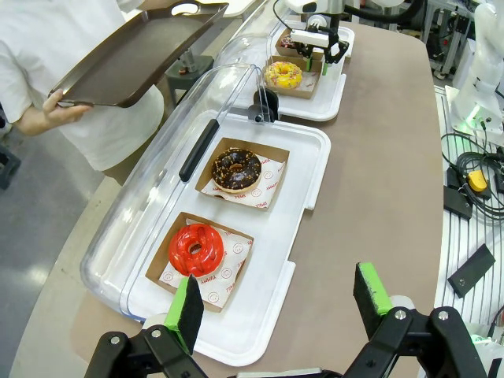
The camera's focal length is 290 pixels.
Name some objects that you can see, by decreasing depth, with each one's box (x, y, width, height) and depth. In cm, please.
1. brown cardboard box: [275, 29, 49, 32]; 72.7 cm
2. chocolate donut: [280, 34, 16, 15]; 72.3 cm
3. brown cardboard box: [262, 56, 62, 43]; 67.6 cm
4. yellow donut: [265, 61, 37, 28]; 65.2 cm
5. white plastic tray: [216, 27, 138, 94]; 62.0 cm
6. brown cardboard box: [195, 138, 95, 68]; 54.7 cm
7. chocolate donut: [212, 148, 49, 45]; 52.2 cm
8. clear plastic lid: [215, 2, 77, 65]; 48.9 cm
9. brown cardboard box: [146, 213, 108, 99]; 45.7 cm
10. red glazed donut: [169, 224, 55, 53]; 43.0 cm
11. white plastic tray: [120, 114, 211, 252]; 39.4 cm
12. clear plastic lid: [80, 65, 181, 252]; 30.6 cm

